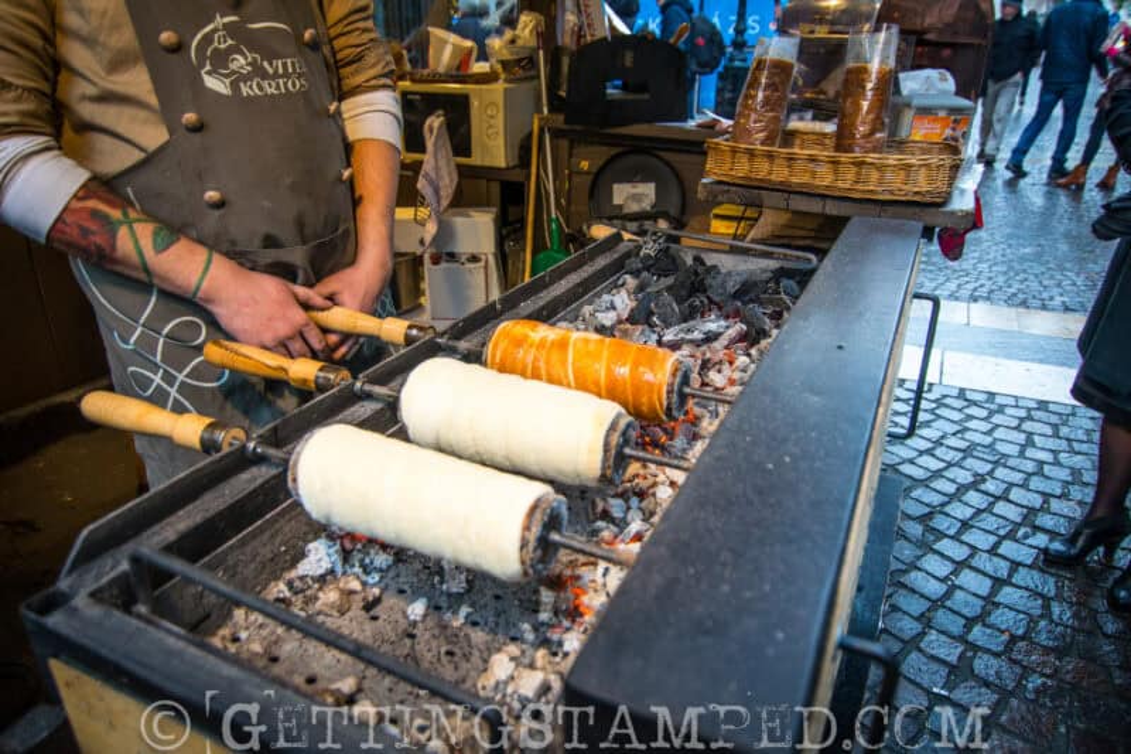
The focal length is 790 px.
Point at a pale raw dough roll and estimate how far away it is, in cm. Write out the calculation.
Location: (417, 498)
Edges: (293, 459), (525, 532)
Size in pixels = sqrt((525 - 293)^2 + (532 - 459)^2) = 243 px
Real size ≈ 21.9 cm
Depth = focal length * real size / size in pixels = 790 * 21.9 / 243 = 71.2 cm
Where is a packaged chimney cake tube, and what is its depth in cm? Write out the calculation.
Location: (867, 91)
Edges: (856, 153), (882, 24)
Size in pixels = sqrt((882 - 856)^2 + (153 - 24)^2) = 132 px
Real size ≈ 27.8 cm
Depth = focal length * real size / size in pixels = 790 * 27.8 / 132 = 166.4 cm
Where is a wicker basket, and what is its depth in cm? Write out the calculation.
Location: (841, 170)
Edges: (706, 167), (957, 173)
Size in pixels = sqrt((957 - 706)^2 + (173 - 167)^2) = 251 px
Real size ≈ 53.2 cm
Depth = focal length * real size / size in pixels = 790 * 53.2 / 251 = 167.4 cm
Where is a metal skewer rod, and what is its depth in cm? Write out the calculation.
Location: (323, 379)
Edges: (204, 350), (687, 468)
Size in pixels = sqrt((687 - 204)^2 + (468 - 350)^2) = 497 px
Real size ≈ 56.5 cm
Depth = focal length * real size / size in pixels = 790 * 56.5 / 497 = 89.8 cm
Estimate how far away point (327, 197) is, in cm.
115.3
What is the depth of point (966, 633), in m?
1.626
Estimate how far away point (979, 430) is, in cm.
241.0
